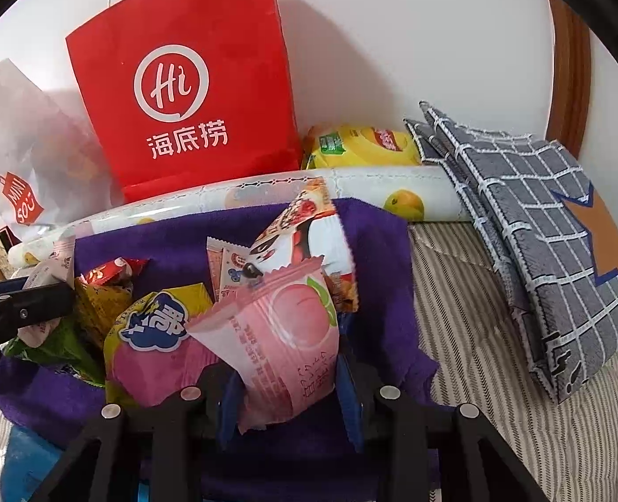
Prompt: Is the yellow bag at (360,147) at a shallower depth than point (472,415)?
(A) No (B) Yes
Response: A

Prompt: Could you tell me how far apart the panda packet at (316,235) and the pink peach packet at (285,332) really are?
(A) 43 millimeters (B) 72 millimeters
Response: A

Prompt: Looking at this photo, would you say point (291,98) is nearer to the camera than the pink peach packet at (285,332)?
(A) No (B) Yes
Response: A

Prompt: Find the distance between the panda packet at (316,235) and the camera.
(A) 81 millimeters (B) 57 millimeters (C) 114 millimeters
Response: C

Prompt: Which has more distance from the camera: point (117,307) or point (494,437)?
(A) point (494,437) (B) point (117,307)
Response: B

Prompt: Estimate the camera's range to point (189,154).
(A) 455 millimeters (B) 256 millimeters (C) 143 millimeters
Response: B

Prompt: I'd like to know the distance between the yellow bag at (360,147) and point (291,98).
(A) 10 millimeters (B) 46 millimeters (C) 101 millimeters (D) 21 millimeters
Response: C

